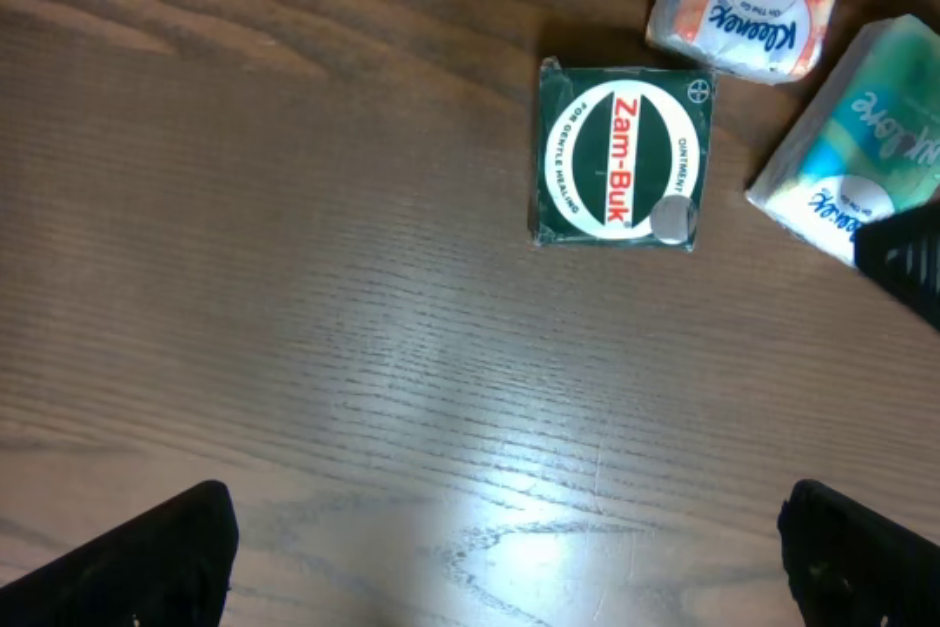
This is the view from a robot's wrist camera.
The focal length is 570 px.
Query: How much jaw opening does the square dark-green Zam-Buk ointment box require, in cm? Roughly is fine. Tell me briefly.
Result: Probably around 6cm.
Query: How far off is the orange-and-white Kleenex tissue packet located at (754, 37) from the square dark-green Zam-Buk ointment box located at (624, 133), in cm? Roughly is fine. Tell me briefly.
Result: Looks like 5cm.
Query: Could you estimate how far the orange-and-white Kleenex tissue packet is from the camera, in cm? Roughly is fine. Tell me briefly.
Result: About 19cm from the camera.
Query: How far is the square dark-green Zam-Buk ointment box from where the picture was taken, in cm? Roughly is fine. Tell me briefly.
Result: Roughly 20cm.
